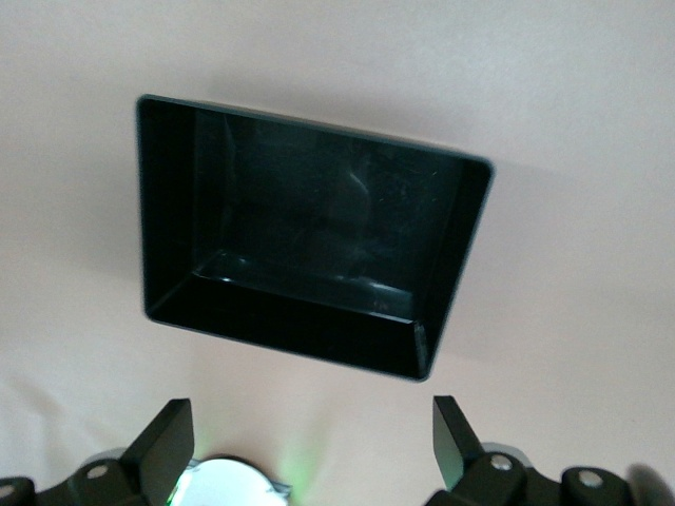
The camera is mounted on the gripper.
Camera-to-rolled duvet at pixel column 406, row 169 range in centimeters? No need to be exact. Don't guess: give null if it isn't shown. null
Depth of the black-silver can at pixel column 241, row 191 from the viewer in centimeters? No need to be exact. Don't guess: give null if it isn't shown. null
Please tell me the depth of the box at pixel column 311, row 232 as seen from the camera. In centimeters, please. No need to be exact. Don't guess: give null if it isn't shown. 50
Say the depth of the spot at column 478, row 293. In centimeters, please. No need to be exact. 49
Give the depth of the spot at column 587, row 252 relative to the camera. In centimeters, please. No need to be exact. 45
